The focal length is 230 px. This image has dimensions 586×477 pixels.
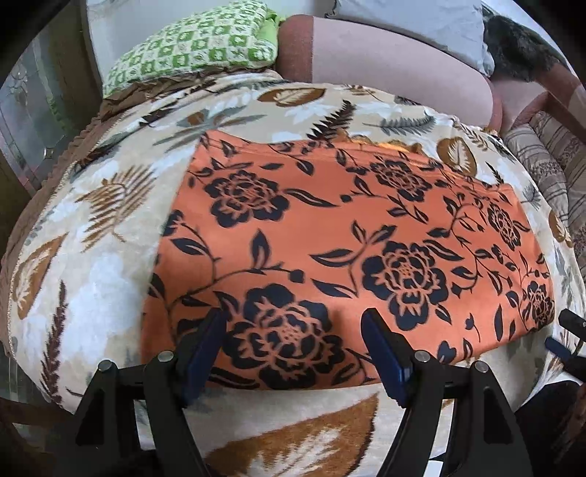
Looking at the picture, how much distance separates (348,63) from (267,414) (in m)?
0.715

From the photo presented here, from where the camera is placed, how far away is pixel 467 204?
0.694 ft

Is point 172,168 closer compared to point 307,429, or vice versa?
point 307,429

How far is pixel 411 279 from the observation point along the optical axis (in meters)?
0.157

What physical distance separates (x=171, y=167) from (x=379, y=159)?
271 millimetres

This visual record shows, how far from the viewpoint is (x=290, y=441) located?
125 mm

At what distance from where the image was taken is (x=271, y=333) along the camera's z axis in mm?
139

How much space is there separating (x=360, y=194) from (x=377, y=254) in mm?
69

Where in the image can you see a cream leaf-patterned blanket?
(91, 257)

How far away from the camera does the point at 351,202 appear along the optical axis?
202 mm

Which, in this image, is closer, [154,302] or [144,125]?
[154,302]

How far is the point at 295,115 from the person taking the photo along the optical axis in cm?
34.0

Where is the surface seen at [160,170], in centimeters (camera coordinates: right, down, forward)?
(-17.5, -10.9, 25.2)

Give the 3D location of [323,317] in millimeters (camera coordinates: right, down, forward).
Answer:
(21, 44, 145)

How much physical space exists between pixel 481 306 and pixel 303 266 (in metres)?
0.165

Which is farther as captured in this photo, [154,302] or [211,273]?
[211,273]

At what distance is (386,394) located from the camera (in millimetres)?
140

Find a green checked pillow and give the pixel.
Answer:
(194, 44)

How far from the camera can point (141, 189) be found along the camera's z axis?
0.234 metres
